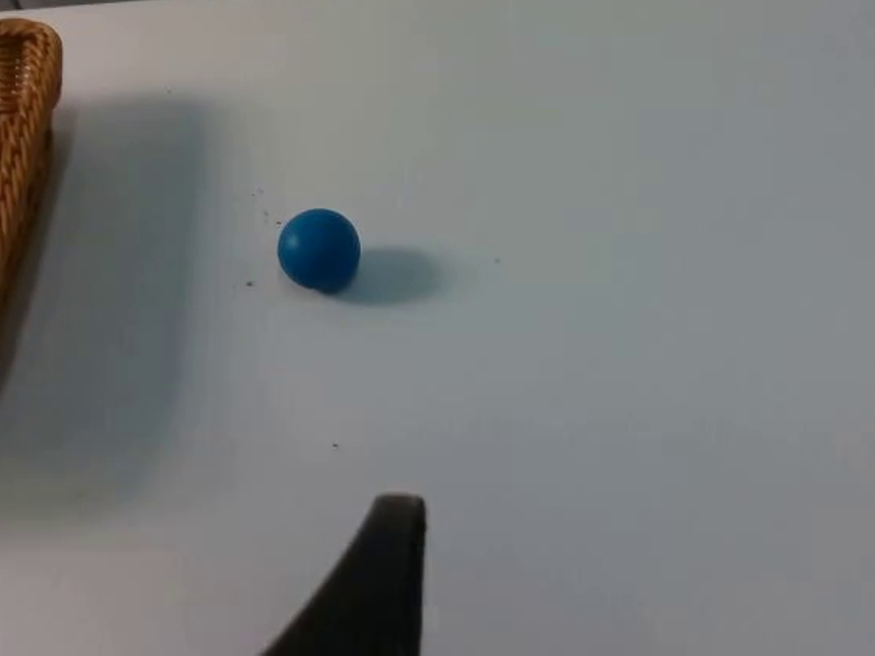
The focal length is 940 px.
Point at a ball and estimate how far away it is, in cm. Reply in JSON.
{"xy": [320, 249], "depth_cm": 45.7}
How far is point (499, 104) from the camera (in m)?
0.600
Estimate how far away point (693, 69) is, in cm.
61.8
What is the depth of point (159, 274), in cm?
50.8
